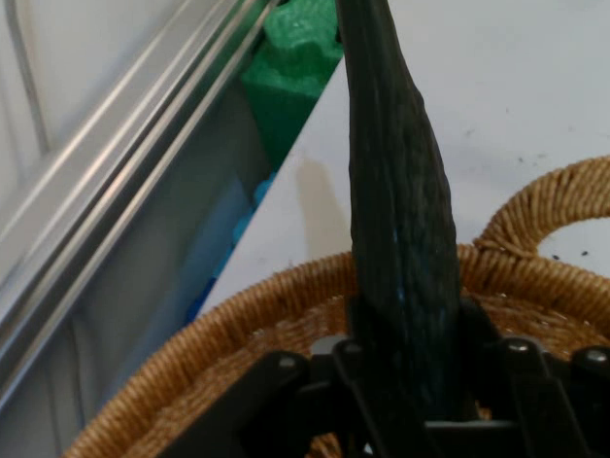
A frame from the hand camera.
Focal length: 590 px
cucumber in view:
Yes
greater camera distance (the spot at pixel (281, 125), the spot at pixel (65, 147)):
The spot at pixel (281, 125)
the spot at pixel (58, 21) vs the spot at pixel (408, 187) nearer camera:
The spot at pixel (408, 187)
